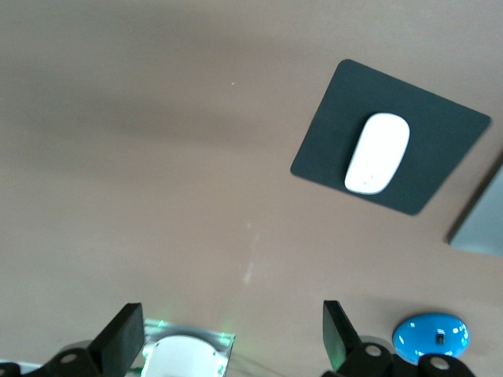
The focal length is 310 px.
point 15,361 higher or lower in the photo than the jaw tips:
lower
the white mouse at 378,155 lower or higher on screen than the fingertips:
higher
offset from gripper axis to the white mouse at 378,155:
17 cm right; 9 cm up
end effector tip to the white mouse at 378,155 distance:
29 cm
